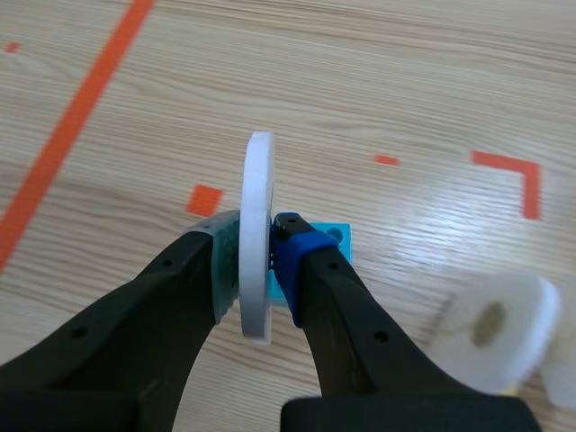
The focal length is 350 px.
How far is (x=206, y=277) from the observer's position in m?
0.096

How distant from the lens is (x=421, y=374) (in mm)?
57

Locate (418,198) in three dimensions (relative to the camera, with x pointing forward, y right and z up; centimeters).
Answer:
(22.2, 7.9, 1.0)

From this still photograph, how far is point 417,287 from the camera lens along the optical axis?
20.2 centimetres

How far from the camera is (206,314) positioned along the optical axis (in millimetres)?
100

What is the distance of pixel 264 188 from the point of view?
9.6cm

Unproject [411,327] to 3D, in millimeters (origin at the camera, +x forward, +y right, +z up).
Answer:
(194, 65, -63)

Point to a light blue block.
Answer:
[335, 237]

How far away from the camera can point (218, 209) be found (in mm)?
223

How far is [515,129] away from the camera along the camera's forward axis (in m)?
0.237

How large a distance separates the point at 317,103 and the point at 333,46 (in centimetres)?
5.6

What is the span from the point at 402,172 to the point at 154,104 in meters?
0.182

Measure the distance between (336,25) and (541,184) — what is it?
0.189 metres

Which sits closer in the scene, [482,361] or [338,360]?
[338,360]

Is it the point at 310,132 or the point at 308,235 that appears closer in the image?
the point at 308,235

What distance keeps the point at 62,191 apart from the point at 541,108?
33.2 cm

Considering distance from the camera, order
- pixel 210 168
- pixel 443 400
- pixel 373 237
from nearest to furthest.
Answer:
1. pixel 443 400
2. pixel 373 237
3. pixel 210 168

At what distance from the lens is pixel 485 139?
9.28 inches
